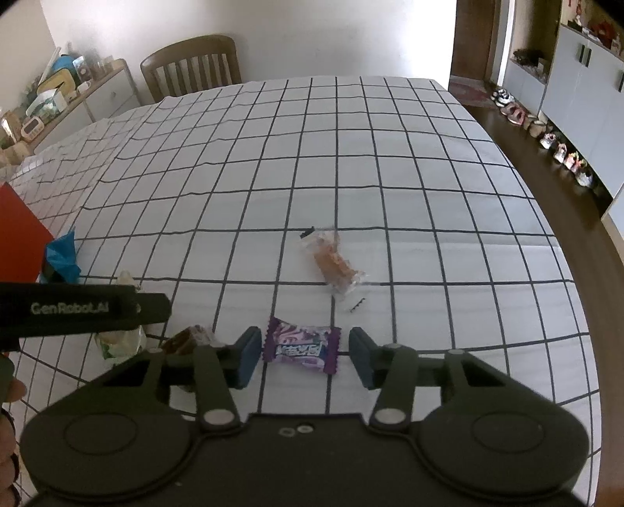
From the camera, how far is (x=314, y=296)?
0.185 meters

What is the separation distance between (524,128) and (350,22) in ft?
5.828

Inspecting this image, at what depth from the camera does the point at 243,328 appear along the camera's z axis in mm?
177

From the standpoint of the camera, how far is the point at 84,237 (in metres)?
0.250

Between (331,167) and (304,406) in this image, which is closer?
(304,406)

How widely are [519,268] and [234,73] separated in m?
0.978

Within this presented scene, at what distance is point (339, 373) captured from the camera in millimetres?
156

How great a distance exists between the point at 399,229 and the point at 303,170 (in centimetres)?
10.6

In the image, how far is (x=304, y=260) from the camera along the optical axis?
202 millimetres

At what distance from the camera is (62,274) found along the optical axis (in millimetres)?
188

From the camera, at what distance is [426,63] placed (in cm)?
82.9

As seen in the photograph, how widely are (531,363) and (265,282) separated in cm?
19.1

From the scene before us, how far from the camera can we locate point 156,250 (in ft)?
0.733

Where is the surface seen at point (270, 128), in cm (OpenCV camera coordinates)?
(-4.1, -15.7, 30.9)

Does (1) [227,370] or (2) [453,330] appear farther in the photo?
(2) [453,330]

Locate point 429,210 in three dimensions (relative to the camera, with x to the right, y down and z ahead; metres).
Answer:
(0.099, -0.044, 0.216)

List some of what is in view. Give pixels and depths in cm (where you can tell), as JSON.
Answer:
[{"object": "brown snack", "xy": [187, 338], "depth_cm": 15.2}, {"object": "clear-wrapped biscuit", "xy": [334, 266]}, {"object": "wooden chair", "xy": [191, 66], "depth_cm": 85.0}, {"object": "checked worktop", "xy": [351, 156], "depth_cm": 26.2}, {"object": "purple candy", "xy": [301, 350], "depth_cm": 16.0}]

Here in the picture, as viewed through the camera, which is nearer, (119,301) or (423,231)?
(119,301)
